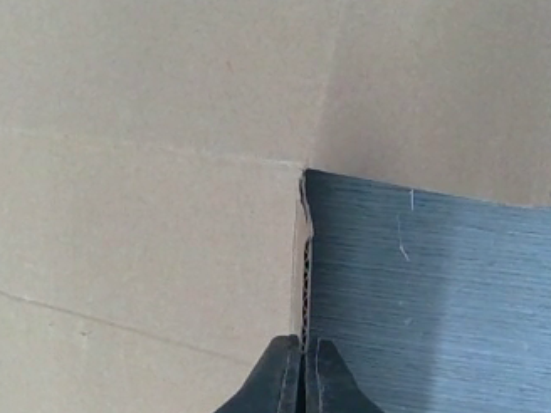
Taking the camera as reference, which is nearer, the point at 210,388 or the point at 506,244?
the point at 210,388

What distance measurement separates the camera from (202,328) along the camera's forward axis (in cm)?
25.1

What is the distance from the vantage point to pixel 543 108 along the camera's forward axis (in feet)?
0.675

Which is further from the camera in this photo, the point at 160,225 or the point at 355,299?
the point at 355,299

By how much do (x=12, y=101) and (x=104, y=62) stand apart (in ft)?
0.145

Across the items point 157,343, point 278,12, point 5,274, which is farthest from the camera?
point 5,274

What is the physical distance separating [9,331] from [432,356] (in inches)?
7.23

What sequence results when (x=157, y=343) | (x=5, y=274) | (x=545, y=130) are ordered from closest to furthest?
(x=545, y=130), (x=157, y=343), (x=5, y=274)

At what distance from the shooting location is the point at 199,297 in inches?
9.91

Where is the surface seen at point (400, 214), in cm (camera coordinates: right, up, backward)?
(5.3, -0.3, -27.9)

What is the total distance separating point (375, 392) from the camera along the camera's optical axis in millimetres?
289

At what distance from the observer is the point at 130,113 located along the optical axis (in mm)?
257

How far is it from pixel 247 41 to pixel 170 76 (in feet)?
0.106

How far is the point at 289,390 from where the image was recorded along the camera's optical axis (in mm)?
106

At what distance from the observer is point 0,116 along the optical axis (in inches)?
10.80

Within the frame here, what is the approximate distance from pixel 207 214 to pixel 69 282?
0.069 m

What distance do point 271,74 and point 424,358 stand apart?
138mm

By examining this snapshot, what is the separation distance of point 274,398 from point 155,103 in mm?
172

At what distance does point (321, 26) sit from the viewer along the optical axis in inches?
9.11

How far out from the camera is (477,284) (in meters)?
0.274

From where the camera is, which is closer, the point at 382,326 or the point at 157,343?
the point at 157,343

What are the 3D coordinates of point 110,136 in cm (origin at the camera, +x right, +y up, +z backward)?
(-6.3, 2.6, -26.0)

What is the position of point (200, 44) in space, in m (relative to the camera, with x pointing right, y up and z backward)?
(-0.027, 0.058, -0.247)
